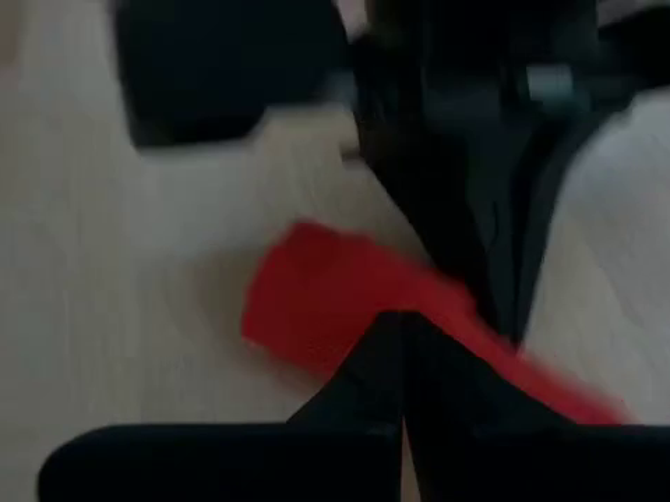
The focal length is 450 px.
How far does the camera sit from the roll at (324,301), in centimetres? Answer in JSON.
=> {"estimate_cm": 11.7}
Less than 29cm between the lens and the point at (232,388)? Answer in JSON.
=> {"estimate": true}
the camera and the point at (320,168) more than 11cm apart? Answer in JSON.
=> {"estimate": true}
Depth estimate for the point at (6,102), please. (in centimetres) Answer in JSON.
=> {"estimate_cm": 18.1}
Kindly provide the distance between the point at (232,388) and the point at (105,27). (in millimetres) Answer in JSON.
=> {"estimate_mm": 172}
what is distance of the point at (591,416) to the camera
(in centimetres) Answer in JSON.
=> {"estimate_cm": 10.4}
